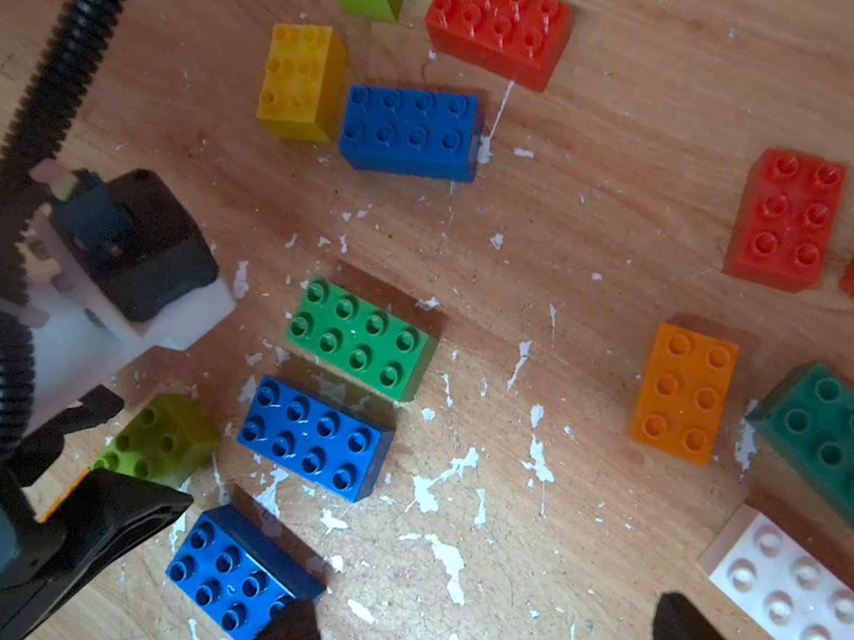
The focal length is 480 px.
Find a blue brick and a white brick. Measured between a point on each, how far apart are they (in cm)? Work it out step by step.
Blue brick: pixel (239, 574), depth ~ 21.8 cm
White brick: pixel (802, 602), depth ~ 18.1 cm
Gap across the image ~ 23.0 cm
Depth gap = 21.8 - 18.1 = 3.7 cm
Total distance = sqrt(gap across the image**2 + depth gap**2) = sqrt(23.0**2 + 3.7**2) = 23.3 cm
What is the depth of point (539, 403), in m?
0.224
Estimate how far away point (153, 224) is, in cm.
15.4
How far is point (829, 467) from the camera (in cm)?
18.0
